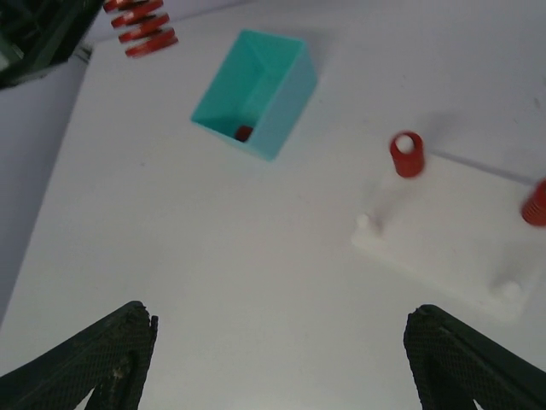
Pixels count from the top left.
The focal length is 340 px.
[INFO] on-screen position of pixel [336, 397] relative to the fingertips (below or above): Below
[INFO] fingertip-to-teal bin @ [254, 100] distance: 442 mm
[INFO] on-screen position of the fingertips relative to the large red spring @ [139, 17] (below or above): Below
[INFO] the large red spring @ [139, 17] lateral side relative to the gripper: Left
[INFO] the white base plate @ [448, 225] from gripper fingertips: 294 mm
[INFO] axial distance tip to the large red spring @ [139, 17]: 146 mm
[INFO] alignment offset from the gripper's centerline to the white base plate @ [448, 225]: Right by 174 mm, down by 93 mm
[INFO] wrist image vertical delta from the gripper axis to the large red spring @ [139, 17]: Up by 85 mm
